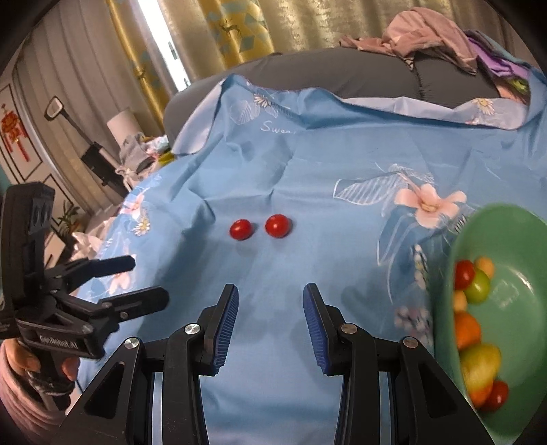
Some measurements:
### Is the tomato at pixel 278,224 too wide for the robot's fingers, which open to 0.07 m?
no

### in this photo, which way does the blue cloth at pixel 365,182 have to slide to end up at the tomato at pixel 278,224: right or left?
left

